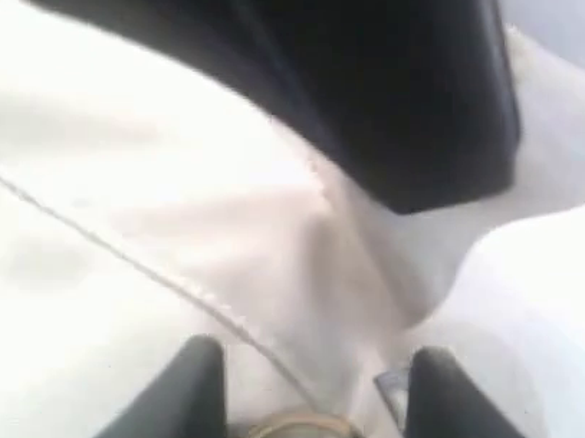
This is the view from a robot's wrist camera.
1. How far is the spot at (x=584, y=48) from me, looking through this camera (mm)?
484 millimetres.
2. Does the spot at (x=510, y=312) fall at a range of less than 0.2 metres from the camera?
No.
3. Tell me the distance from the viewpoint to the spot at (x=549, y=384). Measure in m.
0.367 metres.
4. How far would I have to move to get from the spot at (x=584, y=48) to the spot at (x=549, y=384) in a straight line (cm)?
24.5 centimetres.
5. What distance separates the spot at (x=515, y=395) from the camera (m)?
0.356 metres.
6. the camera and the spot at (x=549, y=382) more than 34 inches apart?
No.
